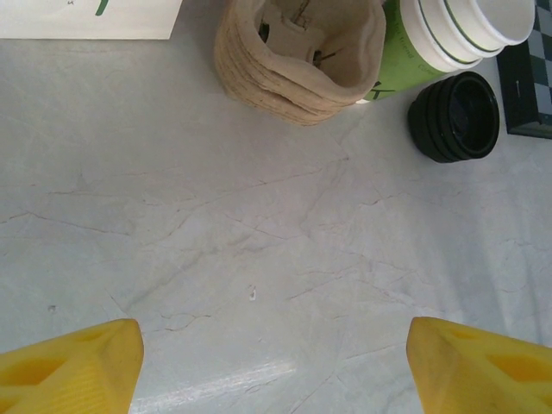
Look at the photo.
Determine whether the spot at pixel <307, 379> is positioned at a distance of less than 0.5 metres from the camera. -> yes
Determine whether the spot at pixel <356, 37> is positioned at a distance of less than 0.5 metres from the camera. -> yes
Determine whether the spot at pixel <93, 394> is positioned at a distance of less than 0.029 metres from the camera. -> no
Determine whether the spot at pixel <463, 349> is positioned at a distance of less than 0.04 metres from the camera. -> no
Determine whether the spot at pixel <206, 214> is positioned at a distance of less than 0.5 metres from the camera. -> yes
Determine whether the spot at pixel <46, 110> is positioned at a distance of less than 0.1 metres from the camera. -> no
